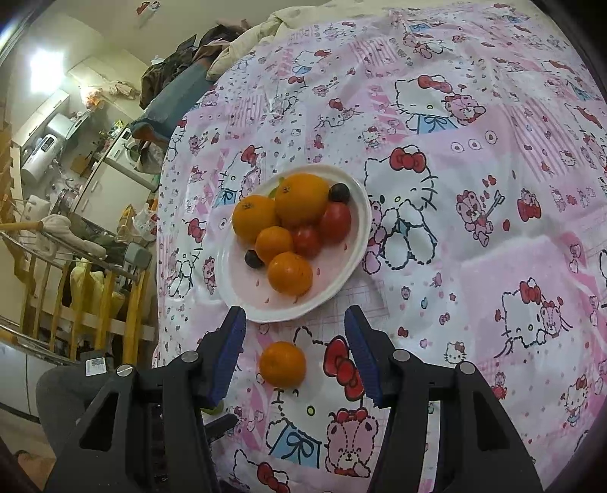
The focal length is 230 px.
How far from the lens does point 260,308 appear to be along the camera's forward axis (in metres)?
0.232

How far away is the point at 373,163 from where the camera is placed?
0.238 metres

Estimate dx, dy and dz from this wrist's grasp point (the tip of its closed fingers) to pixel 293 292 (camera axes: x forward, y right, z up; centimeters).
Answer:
(8.5, -0.2, 0.0)

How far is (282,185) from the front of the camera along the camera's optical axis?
246 mm

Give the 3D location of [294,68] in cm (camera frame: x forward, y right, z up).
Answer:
(40.8, 0.0, 41.6)

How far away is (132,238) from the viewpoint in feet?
5.680

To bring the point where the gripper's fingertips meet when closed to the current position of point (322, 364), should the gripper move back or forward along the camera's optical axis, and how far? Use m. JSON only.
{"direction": "forward", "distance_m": 0.064}

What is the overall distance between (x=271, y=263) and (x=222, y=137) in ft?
1.221

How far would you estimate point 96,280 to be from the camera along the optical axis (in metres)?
1.357

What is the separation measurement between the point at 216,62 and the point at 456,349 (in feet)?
3.244

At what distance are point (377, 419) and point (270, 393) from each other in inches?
4.35

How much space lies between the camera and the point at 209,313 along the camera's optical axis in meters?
0.292

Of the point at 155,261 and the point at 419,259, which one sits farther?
the point at 155,261

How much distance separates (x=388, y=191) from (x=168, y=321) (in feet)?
1.131

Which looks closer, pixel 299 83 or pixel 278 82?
pixel 299 83

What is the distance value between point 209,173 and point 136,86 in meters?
3.110

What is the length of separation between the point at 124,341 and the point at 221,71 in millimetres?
1605

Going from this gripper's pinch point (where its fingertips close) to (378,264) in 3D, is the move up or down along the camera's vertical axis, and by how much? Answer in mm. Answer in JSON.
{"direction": "up", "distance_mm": 27}

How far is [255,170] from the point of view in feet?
1.150

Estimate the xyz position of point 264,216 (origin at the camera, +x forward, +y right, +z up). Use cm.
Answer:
(25.8, -3.3, 4.1)

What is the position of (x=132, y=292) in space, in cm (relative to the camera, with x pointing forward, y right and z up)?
(131.2, -110.7, -27.0)

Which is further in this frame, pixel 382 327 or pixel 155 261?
pixel 155 261

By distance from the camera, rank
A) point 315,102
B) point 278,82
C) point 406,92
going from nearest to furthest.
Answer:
1. point 406,92
2. point 315,102
3. point 278,82

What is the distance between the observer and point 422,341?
0.147 metres

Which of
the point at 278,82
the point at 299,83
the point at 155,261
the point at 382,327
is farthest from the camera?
the point at 155,261

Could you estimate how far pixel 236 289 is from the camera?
26.4 centimetres

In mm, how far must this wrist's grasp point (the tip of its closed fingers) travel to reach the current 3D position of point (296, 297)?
96
